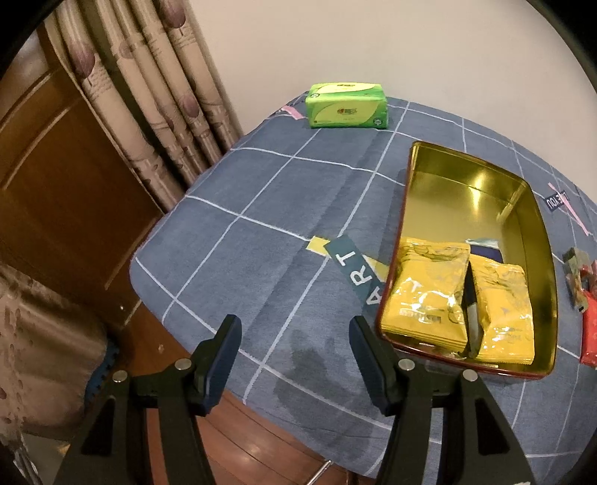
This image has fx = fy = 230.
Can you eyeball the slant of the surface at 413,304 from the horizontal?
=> 13 degrees.
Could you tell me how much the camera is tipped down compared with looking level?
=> 54 degrees.
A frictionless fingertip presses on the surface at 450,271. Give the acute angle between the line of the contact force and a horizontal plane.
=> 81 degrees.
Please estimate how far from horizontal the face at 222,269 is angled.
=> 0 degrees.
